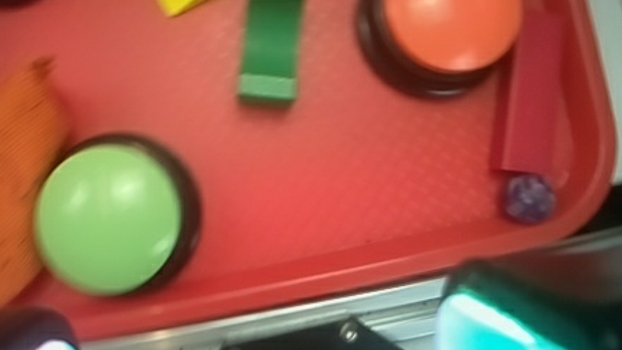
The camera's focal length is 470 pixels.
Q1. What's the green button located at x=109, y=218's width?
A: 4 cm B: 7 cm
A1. B

